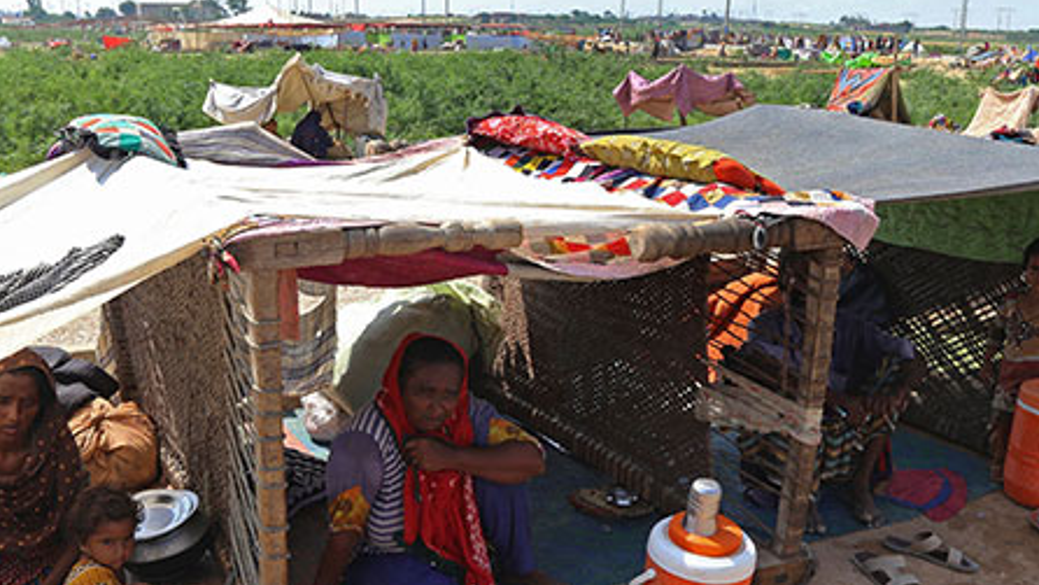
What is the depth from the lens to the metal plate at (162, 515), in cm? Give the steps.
Edges: (133, 499), (199, 499)
Real size across the view: about 25.5 cm
Apparent size = 199 - 133 = 66 px
Focal length: about 1030 px
Distance from the camera = focal length * real size / apparent size = 1030 * 25.5 / 66 = 398.0 cm
